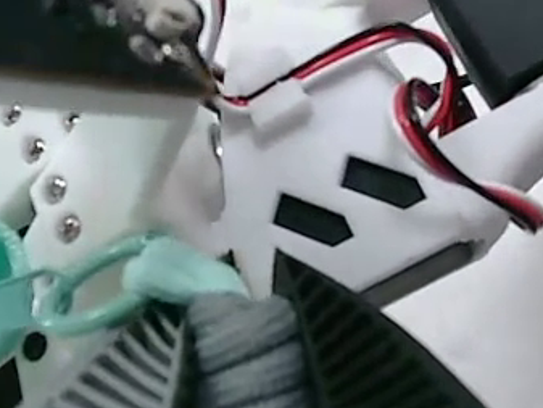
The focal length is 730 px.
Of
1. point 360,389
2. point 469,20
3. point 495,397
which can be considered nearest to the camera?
point 360,389

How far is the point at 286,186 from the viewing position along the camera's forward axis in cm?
15.2

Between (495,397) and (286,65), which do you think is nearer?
(286,65)

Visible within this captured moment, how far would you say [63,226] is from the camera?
5.59 inches

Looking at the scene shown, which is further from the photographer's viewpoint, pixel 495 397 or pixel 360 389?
pixel 495 397

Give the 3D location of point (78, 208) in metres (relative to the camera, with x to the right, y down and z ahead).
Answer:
(-0.036, 0.001, 0.140)

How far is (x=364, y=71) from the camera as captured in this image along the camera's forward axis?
152mm

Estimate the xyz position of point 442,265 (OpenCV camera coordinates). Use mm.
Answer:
(33, 12, 142)

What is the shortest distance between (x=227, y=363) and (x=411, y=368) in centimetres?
2.5

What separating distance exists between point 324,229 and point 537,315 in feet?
0.618

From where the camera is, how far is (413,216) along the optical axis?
14.2 cm

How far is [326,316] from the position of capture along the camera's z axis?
10.9 cm

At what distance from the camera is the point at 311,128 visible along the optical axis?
0.153 meters

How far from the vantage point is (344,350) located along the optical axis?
0.337 ft

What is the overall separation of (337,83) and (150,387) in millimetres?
80

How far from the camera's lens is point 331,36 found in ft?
0.514

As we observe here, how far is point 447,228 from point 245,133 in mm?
48

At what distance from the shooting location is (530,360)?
30.1 cm

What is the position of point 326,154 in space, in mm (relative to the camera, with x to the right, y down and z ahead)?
(11, -10, 151)

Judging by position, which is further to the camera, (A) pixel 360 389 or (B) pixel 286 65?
(B) pixel 286 65

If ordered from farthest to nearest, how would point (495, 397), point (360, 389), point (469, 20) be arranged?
point (495, 397)
point (469, 20)
point (360, 389)

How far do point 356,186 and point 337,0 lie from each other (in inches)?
1.86

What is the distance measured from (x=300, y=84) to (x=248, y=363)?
0.070 metres
